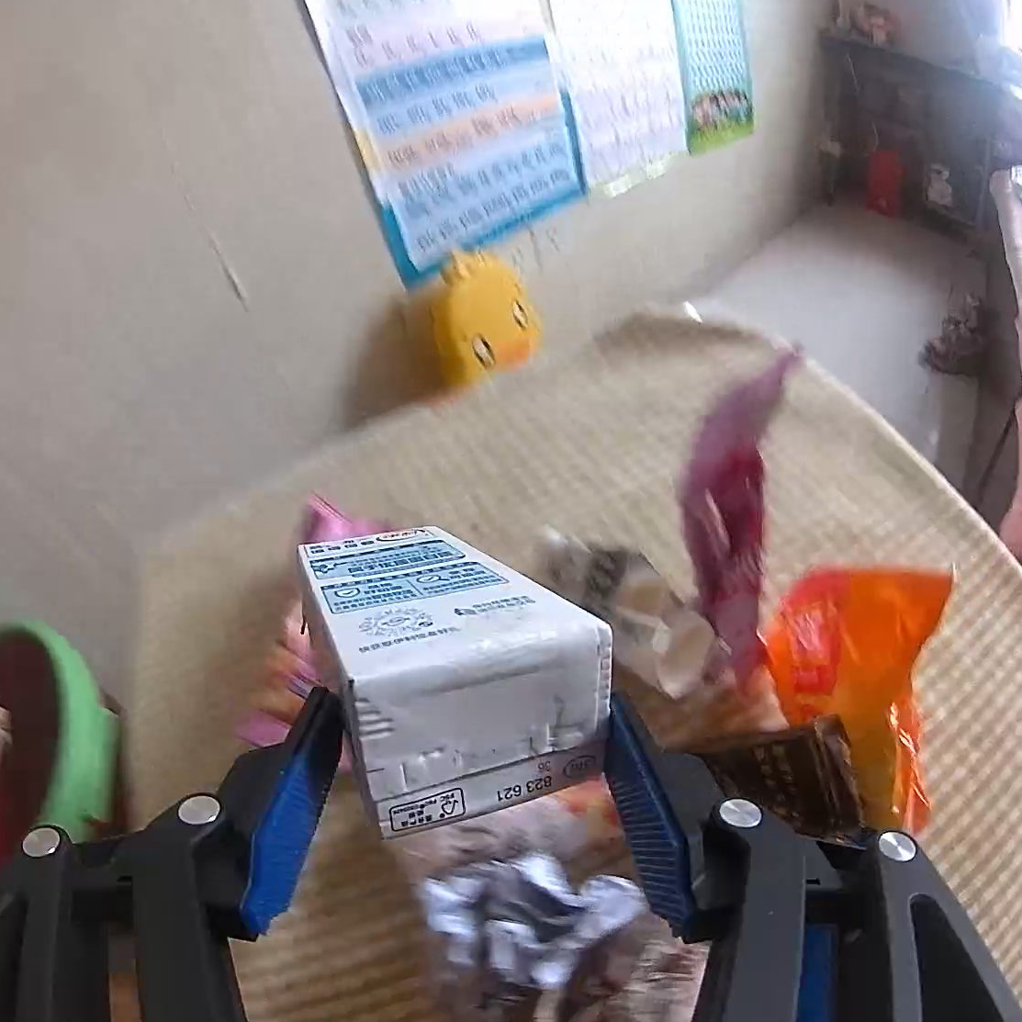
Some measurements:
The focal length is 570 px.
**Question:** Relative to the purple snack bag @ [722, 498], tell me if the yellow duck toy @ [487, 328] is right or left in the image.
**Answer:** Left.

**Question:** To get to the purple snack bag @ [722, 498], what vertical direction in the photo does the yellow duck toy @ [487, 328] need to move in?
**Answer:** Down.

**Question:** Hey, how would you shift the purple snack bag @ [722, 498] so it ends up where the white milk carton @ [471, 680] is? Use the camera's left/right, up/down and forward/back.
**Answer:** Left by 9.9 cm / down by 4.6 cm / back by 10.7 cm.

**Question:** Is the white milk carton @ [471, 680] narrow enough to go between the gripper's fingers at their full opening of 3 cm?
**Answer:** No.

